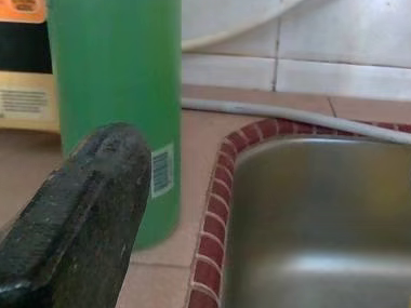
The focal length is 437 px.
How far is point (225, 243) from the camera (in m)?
0.258
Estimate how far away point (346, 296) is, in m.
0.412
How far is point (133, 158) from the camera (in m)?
0.089
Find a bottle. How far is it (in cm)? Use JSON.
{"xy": [116, 97], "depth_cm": 19.3}
